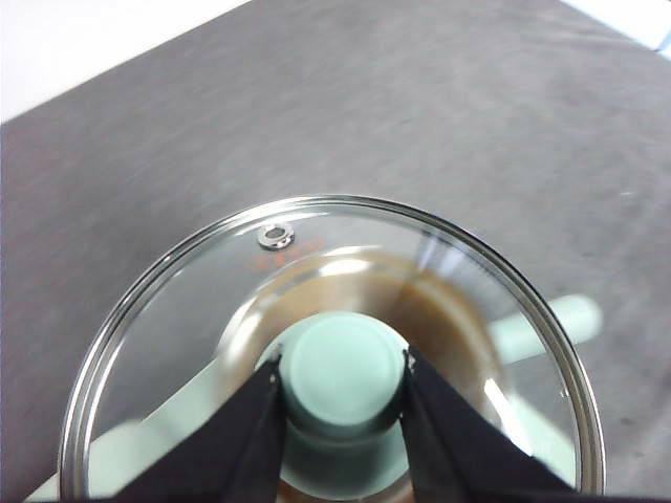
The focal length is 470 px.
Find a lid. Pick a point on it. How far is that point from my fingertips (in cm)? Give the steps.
Where the fingertips would meet: at (347, 366), depth ≈ 12.3 cm
Lid: at (375, 277), depth ≈ 17.8 cm
Ahead = object depth - fingertip depth = 17.8 - 12.3 = 5.5 cm
Right of the fingertips ≈ 1.1 cm
Down from the fingertips ≈ -2.0 cm
Straight-line distance = √(ahead² + right² + down²) = √(5.5² + 1.1² + (-2.0)²) = 6.0 cm
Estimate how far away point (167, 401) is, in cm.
15.5
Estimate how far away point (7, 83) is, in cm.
48.1
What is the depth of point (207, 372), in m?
0.16
